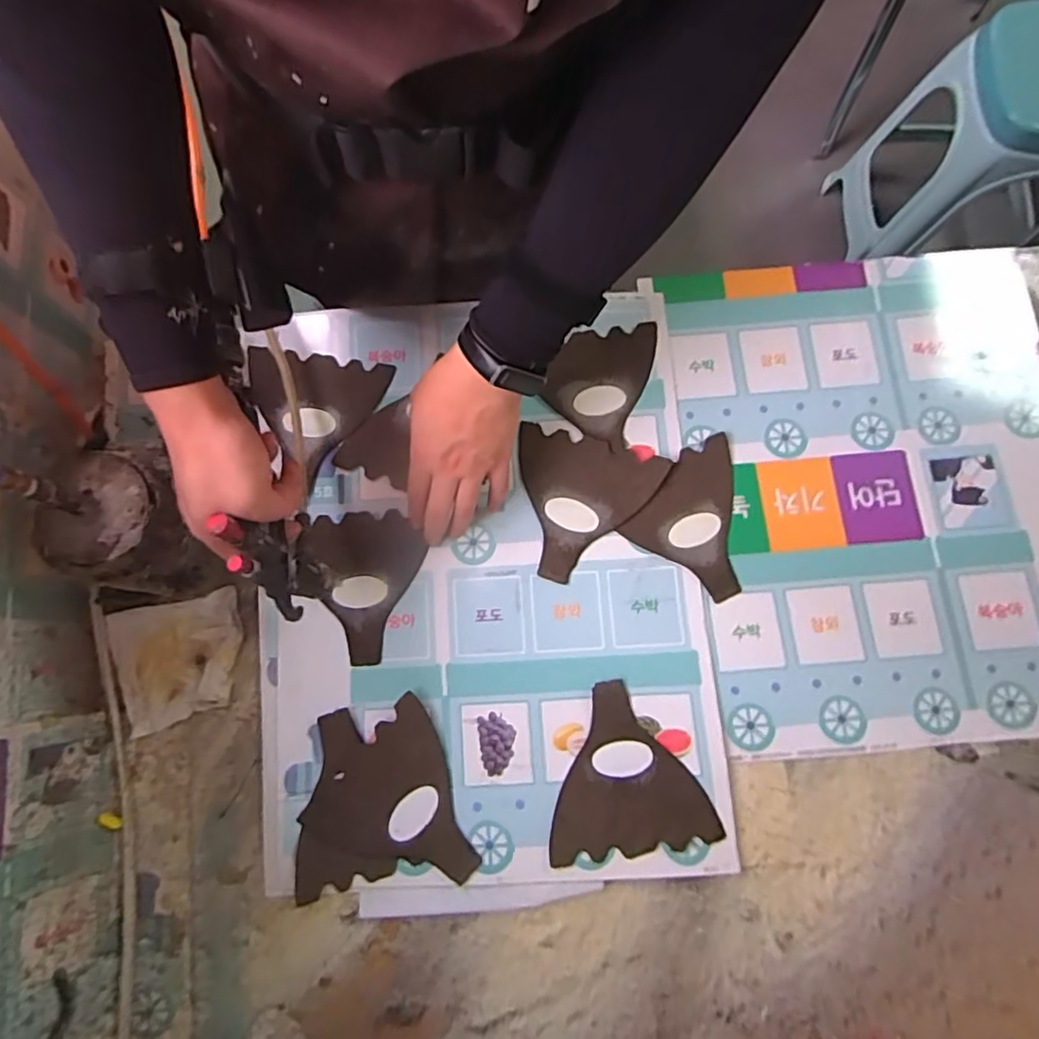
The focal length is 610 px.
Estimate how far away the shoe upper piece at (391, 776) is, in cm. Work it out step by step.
Endpoints: (344, 708), (344, 892)
Real size ≈ 15.3 cm
Size in the image = 892 - 708 = 184 px
Depth = focal length × real size / size in the image = 610 × 15.3 / 184 = 50.7 cm
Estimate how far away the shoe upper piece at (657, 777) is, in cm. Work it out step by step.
Endpoints: (602, 681), (602, 862)
Real size ≈ 14.9 cm
Size in the image = 862 - 681 = 181 px
Depth = focal length × real size / size in the image = 610 × 14.9 / 181 = 50.2 cm
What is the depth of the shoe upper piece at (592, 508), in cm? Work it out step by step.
Endpoints: (564, 429), (564, 584)
Real size ≈ 14.1 cm
Size in the image = 584 - 429 = 155 px
Depth = focal length × real size / size in the image = 610 × 14.1 / 155 = 55.5 cm
